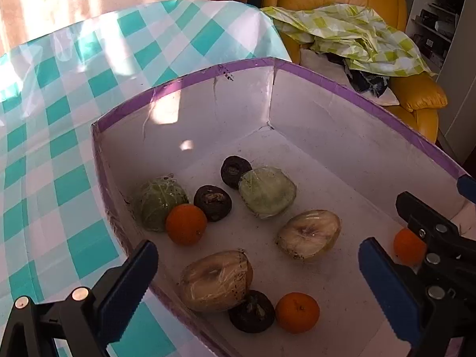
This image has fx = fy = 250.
Asked to hand over the right-hand one of the two as seen in the picture, which would you give, the small orange seen at (185, 224) or the greener fruit seen at (267, 190)?
=> The greener fruit
To check whether a tray fits between them, you run a ruler from the greener fruit seen at (267, 190) toward the small orange seen at (185, 224). Which way in the picture does it point, left or right?
=> Left
If the photo were flipped vertically, which side would the box seen at (349, 156) be on, right or left?
=> Right
